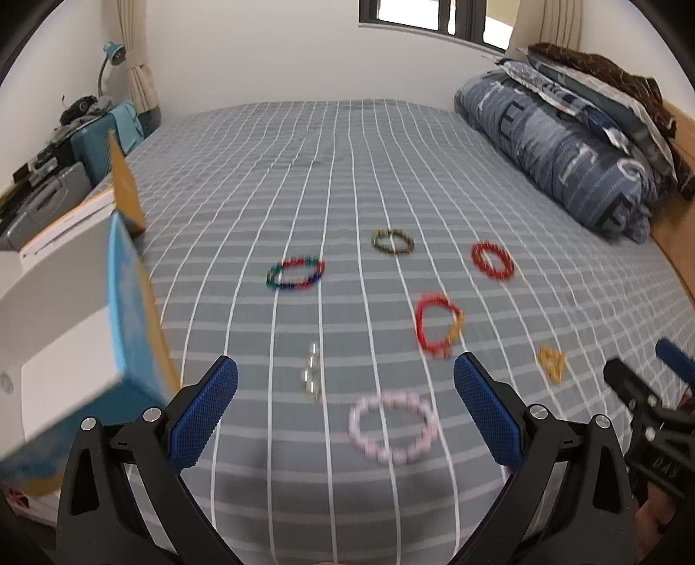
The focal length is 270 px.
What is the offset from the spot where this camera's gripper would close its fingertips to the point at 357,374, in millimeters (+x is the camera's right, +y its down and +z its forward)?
(11, 47, 107)

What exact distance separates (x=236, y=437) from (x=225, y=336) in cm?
10.9

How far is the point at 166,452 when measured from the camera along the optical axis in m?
0.051

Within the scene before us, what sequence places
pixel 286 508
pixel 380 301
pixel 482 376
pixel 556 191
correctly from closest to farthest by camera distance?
pixel 482 376 < pixel 286 508 < pixel 380 301 < pixel 556 191

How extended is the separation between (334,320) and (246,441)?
0.150 meters

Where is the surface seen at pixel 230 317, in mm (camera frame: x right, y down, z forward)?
(-126, 35, 272)

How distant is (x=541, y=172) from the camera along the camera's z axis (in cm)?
57.7

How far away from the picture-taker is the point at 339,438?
19.6 centimetres

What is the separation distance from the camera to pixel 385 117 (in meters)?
0.849

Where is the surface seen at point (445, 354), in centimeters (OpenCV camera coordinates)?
(10.1, 7.0, 25.2)

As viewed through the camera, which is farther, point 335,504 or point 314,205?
point 314,205

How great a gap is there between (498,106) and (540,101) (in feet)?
0.577

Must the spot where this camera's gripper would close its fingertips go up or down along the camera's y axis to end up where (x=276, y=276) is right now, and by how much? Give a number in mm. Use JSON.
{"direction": "up", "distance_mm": 46}

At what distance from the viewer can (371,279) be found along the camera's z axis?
320 mm

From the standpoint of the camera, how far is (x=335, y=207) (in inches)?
17.57

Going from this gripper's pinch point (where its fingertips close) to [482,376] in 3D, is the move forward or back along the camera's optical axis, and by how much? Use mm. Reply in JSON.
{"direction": "back", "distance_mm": 45}

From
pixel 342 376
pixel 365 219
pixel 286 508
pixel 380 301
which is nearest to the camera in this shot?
pixel 286 508

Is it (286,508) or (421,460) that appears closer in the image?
(286,508)

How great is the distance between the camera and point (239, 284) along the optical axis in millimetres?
306

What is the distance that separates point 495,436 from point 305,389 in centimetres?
18.6

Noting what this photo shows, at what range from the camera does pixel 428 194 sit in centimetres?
50.7

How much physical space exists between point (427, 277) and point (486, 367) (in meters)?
0.135

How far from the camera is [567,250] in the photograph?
1.262 ft

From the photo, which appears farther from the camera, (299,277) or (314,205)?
(314,205)

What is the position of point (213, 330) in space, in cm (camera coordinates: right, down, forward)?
(-14.3, 4.9, 26.0)

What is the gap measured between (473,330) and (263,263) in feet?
0.889

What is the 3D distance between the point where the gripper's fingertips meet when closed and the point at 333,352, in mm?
127
